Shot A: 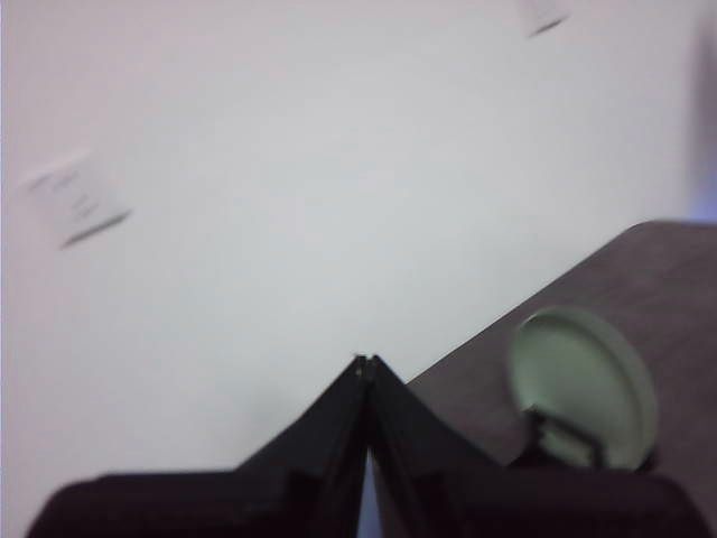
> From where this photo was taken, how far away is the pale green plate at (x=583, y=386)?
I'd estimate 23.7 in.
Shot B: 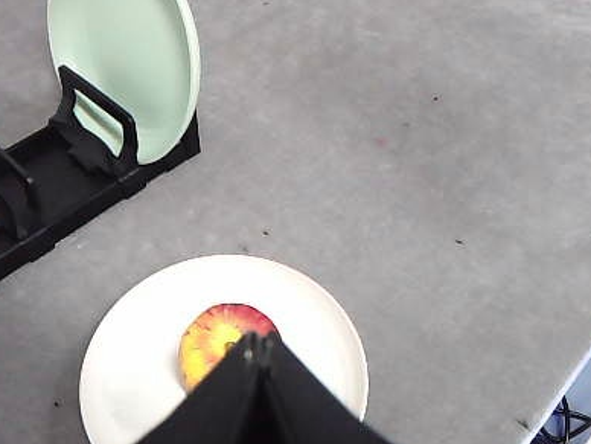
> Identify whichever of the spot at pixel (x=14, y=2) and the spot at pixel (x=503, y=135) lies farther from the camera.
It's the spot at pixel (x=14, y=2).
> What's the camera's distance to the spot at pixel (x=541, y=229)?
About 24.3 in.
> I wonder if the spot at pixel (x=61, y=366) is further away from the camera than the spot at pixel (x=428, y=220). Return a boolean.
False
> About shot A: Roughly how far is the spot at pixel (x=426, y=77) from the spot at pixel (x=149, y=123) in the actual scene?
Looks like 17.8 in.
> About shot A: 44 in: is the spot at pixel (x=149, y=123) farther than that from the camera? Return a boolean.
False
